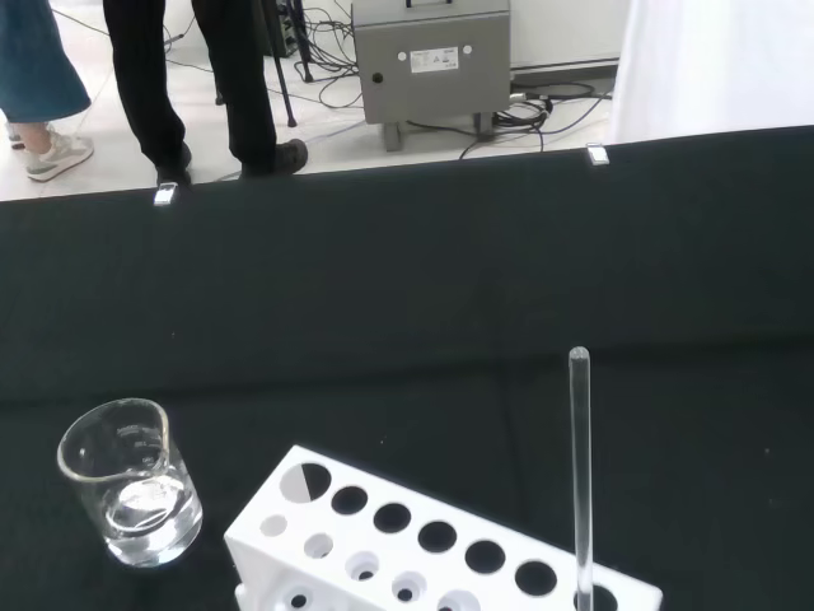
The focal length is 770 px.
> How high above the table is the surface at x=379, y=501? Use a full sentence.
The surface at x=379, y=501 is 89 mm above the table.
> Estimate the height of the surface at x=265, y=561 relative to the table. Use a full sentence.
The surface at x=265, y=561 is 75 mm above the table.
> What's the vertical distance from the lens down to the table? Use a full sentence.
The lens's height over the table is 462 mm.
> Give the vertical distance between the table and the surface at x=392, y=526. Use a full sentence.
Relative to the table, the height of the surface at x=392, y=526 is 73 mm.
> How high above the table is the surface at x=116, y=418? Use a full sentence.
Measured up from the table, the surface at x=116, y=418 is at 86 mm.
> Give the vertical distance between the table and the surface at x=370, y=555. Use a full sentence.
Measured up from the table, the surface at x=370, y=555 is at 86 mm.
